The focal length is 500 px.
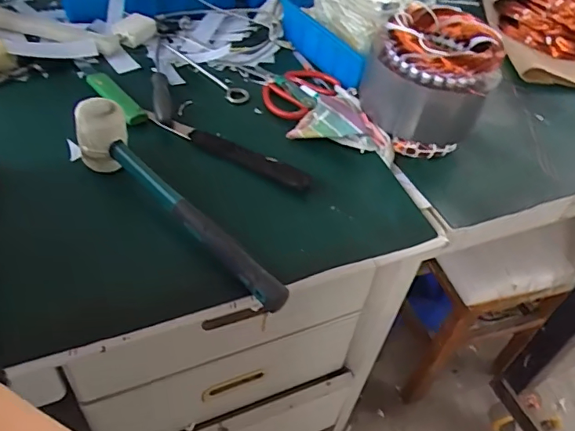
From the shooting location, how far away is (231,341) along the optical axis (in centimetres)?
59.8

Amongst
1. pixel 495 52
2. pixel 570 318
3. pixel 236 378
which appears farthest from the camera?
pixel 570 318

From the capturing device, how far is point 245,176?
0.552 metres

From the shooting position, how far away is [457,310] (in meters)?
0.899

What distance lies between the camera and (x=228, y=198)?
1.772ft

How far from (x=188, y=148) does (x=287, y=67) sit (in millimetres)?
217

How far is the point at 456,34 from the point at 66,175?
476 mm

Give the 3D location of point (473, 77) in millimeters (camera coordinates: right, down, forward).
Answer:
(201, -149, 539)

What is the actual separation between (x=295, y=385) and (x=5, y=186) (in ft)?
1.597

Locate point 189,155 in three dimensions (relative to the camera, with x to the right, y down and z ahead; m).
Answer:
(-0.112, -0.069, 0.571)

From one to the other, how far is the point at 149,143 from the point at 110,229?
0.109m

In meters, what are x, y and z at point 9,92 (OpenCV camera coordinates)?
(-0.328, -0.145, 0.591)

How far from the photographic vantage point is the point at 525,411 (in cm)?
94.6

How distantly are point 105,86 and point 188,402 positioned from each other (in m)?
0.415

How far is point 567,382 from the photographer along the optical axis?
1157 millimetres

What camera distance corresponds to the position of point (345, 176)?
22.95 inches

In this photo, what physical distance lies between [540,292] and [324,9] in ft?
1.947

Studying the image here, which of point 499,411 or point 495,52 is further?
point 499,411

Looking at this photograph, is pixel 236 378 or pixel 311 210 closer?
pixel 311 210

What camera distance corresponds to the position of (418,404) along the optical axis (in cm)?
113.2

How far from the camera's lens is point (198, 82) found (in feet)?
2.136

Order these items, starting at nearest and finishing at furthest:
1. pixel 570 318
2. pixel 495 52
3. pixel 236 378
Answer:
pixel 495 52 < pixel 236 378 < pixel 570 318
